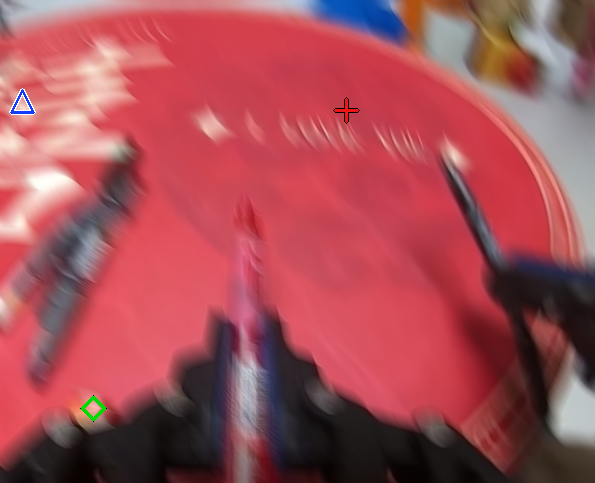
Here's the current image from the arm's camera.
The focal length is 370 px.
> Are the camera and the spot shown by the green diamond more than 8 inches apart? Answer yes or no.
no
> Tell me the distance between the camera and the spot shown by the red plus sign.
around 11.5 inches
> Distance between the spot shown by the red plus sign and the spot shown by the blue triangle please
around 12.6 inches
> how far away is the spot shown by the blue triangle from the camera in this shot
around 10.7 inches
